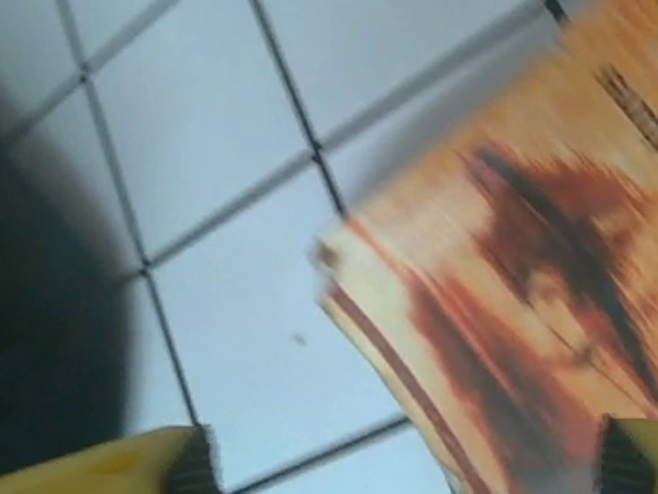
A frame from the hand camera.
**Question:** In terms of distance from the camera, does the point at (48, 31) exceed the point at (285, 428)?
**Answer:** Yes

**Question:** Work out how far the point at (217, 451) is from the camera's viewpoint. A rough figure will do. Tell me briefly.
**Answer:** Roughly 30 centimetres.

**Question:** Out of the point at (281, 321) and the point at (643, 370), which one is the farther away? Answer in a sentence.
**Answer:** The point at (281, 321) is the farther one.

**Question:** Find which of the point at (29, 36) and the point at (630, 479) lies farther from the camera. Tell me briefly.
**Answer:** The point at (29, 36).

**Question:** The point at (217, 451) from the point at (630, 479), distance? A rough figure will do. Tell me briefly.
**Answer:** roughly 23 centimetres

